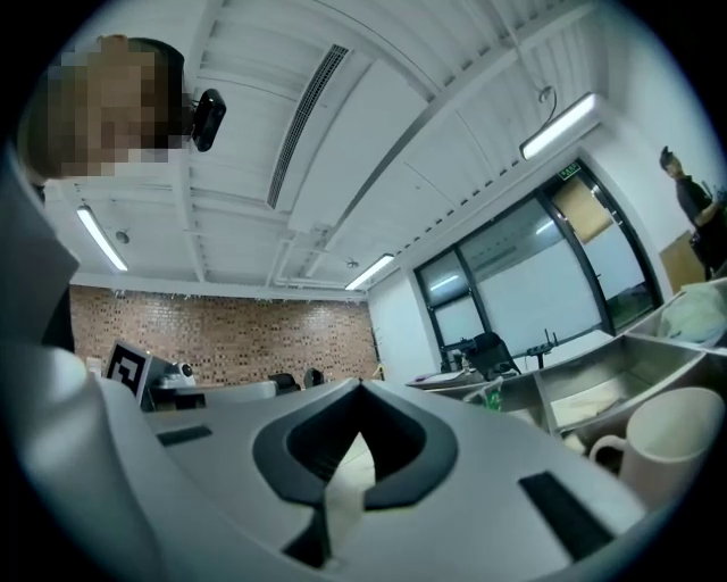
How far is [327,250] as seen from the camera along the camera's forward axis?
8.393 ft

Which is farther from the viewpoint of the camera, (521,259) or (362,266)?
(362,266)

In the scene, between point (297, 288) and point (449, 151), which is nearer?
point (449, 151)

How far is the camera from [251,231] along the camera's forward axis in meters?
2.059

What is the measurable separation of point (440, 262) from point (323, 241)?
2.300 m

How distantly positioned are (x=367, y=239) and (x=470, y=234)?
1951mm

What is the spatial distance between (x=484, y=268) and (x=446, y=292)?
0.820m

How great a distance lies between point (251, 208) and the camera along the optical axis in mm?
1745

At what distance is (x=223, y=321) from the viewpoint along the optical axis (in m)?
2.692

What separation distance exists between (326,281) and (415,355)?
2343 mm

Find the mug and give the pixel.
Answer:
[670,438]

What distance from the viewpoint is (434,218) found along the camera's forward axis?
271.2 centimetres

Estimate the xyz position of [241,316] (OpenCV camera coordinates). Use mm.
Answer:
(-2396, 508, 2916)

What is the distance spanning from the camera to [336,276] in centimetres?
377.8

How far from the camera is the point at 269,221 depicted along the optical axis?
2007 millimetres

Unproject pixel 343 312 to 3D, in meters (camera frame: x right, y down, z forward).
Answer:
(-0.497, 0.519, 4.098)

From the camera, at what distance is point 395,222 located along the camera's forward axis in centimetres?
261.4
